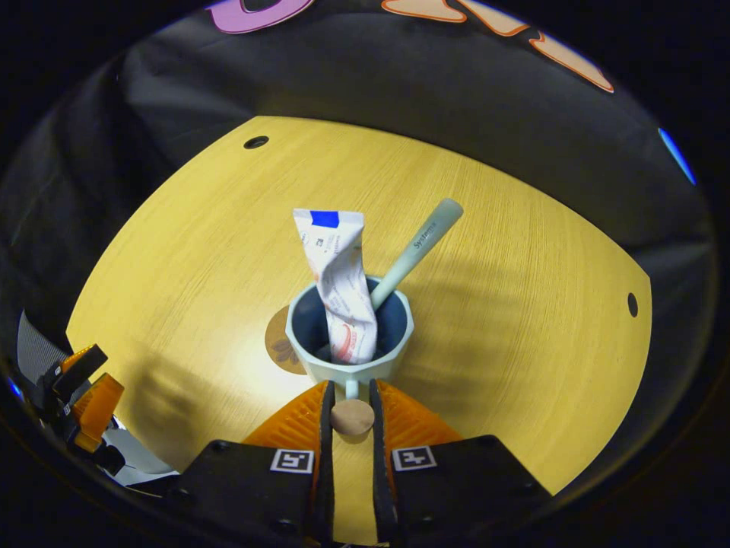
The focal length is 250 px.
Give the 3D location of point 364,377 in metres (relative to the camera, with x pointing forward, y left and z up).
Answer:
(0.134, -0.001, -0.070)

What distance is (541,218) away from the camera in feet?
1.110

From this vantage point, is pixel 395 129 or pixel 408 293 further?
pixel 395 129

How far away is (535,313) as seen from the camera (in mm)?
260

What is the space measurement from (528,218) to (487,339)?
0.249m

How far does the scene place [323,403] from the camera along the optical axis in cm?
10.8

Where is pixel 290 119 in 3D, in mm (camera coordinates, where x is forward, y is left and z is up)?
(461, 170, 428)

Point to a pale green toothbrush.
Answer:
(417,247)

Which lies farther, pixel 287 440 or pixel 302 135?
pixel 302 135

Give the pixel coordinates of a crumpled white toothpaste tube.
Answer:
(340, 281)

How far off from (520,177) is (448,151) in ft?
0.513

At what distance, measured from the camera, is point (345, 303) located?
0.468ft

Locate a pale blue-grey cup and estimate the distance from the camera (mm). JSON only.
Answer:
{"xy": [320, 367], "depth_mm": 132}

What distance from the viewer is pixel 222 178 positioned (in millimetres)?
366

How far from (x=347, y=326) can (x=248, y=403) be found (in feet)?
0.602

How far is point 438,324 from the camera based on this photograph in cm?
26.1

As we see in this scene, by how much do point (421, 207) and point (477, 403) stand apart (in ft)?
0.983

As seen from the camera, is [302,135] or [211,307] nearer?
[211,307]

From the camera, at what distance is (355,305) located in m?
0.144

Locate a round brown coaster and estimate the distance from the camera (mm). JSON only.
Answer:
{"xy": [279, 340], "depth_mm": 246}

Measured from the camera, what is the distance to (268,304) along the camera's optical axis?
26.7 cm
